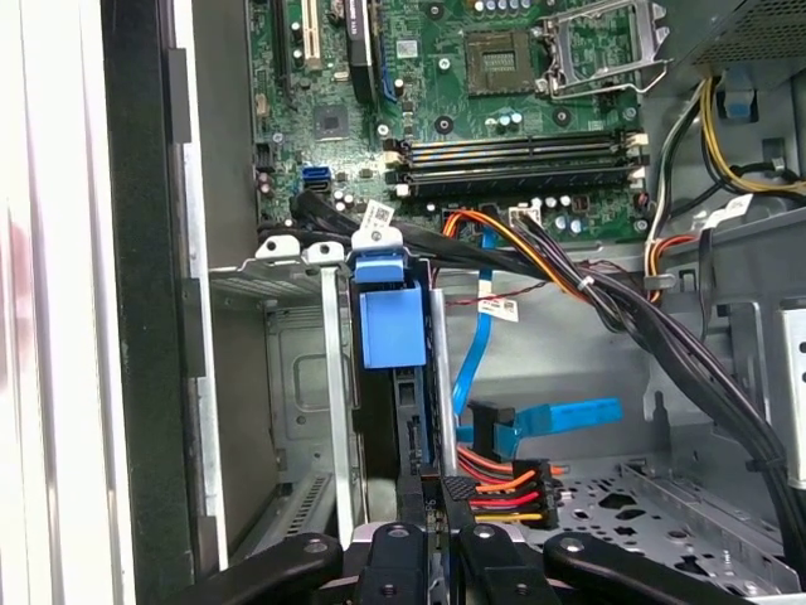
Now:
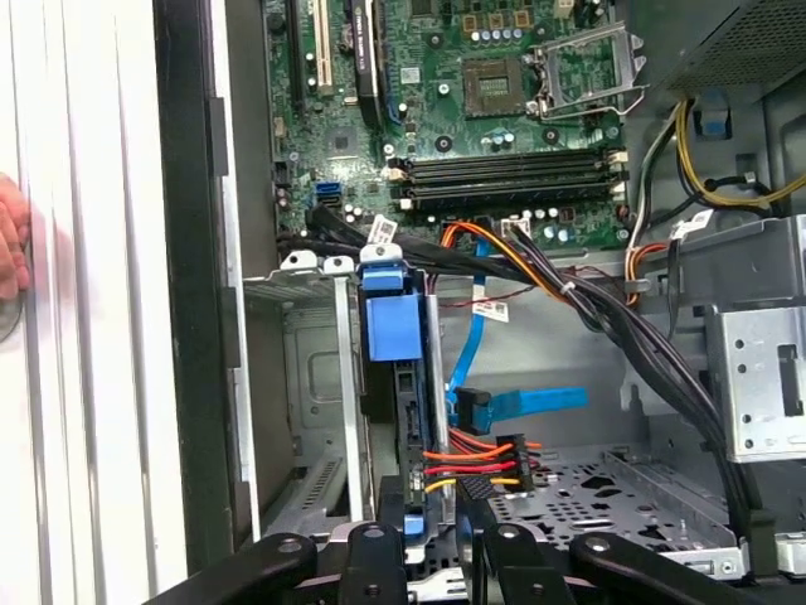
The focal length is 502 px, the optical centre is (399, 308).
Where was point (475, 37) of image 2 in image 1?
[479, 7]
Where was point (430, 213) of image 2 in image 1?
[429, 201]
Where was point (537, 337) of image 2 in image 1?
[546, 338]
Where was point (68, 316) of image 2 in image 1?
[25, 316]
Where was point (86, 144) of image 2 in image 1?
[45, 124]
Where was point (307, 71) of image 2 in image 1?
[293, 42]
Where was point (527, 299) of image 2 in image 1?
[538, 296]
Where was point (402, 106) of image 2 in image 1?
[398, 82]
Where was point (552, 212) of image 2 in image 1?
[564, 200]
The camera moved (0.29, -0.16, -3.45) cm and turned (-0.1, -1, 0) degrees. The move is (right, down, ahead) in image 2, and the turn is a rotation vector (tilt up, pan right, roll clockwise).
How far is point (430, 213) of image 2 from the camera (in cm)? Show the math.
Match in image 1: (429, 201)
Lens distortion: small
Corrected for the turn = (429, 201) rotated by (0.1, 1, 0) degrees = (438, 200)
Shift in y = 200 − 213 = -13 px
Pixels from centre = 200 − 308 = -108 px
Depth = (focal length × move down − pixels from centre × move ahead) ÷ shift = (502 × (-0.16) − (-108) × (-3.45)) ÷ (-13) = (-80.32 − 372.6) ÷ (-13) = -452.92 ÷ (-13) = 34.8 cm
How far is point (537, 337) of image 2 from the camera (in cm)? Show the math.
Match in image 1: (546, 338)
Lens distortion: small
Corrected for the turn = (546, 338) rotated by (0.1, 1, 0) degrees = (556, 337)
Shift in x = 556 − 537 = 19 px
Pixels from centre = 556 − 399 = 157 px
Depth = (focal length × move right − pixels from centre × move ahead) ÷ shift = (502 × 0.29 − 157 × (-3.45)) ÷ 19 = (145.58 − (-541.65)) ÷ 19 = 687.23 ÷ 19 = 36.2 cm
